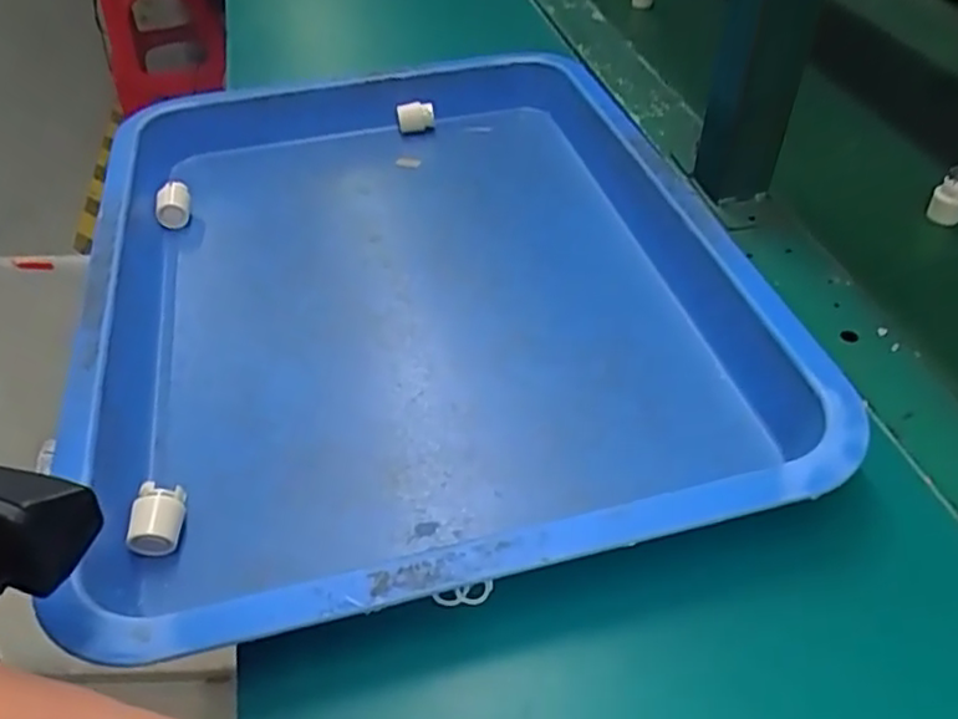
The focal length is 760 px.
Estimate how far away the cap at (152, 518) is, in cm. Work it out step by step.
Edge pixels: (153, 481), (140, 555)
Physical size ≈ 3.2 cm
Size in pixels = √((153 − 140)² + (555 − 481)²) = 75 px
Distance from the camera = focal length × physical size / size in pixels = 760 × 3.2 / 75 = 32.4 cm
